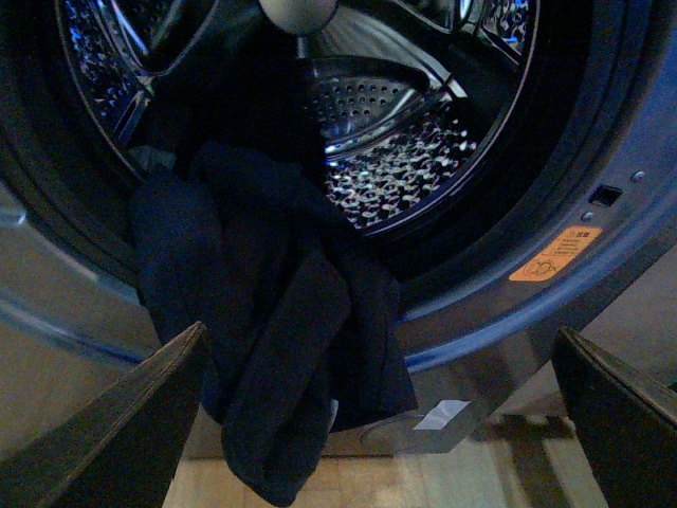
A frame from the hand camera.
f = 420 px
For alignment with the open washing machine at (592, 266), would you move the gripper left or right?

right

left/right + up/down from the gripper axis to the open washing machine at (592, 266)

18.7 centimetres right, then 9.9 centimetres down

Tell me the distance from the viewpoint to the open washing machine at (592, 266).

32.4 centimetres

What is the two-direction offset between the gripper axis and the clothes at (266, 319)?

5.8 centimetres left, then 10.9 centimetres down

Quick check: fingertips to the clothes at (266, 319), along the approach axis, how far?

14.7 centimetres

